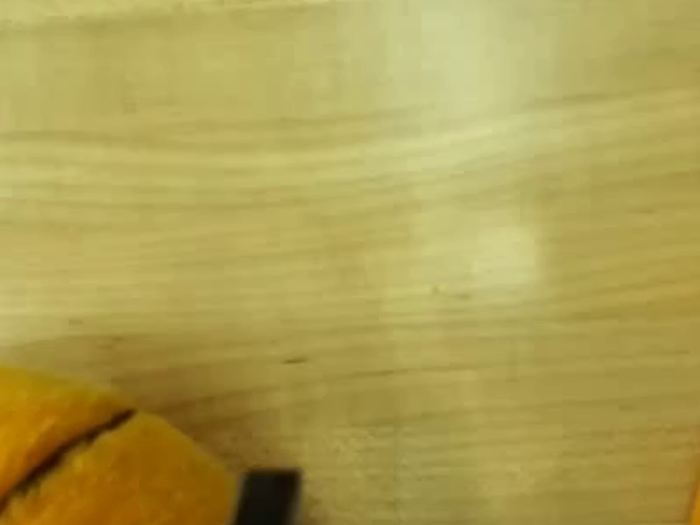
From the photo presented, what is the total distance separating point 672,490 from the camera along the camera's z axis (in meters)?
0.311

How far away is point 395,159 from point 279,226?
0.109 ft

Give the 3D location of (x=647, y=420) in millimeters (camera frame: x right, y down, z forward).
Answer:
(73, 39, 311)

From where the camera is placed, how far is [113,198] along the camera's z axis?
330 millimetres

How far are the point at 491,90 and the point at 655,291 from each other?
62 mm

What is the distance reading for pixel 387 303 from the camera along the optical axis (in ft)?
1.051

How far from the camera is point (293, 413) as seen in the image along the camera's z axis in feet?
1.070

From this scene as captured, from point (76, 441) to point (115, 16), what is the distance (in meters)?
0.118

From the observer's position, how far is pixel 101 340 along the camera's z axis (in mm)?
333

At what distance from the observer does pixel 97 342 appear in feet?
1.095

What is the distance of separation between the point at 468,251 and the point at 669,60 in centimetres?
6.5

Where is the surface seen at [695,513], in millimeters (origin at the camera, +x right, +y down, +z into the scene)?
(82, 59, 297)

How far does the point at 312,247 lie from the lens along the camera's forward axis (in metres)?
0.323

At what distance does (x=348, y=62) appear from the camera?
1.045ft

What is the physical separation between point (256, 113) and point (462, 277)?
64 mm

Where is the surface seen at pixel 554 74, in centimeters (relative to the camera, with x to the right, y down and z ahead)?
(4.9, -4.4, 31.0)

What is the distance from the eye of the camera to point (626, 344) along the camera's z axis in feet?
1.020

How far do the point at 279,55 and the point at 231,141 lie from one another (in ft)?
0.079
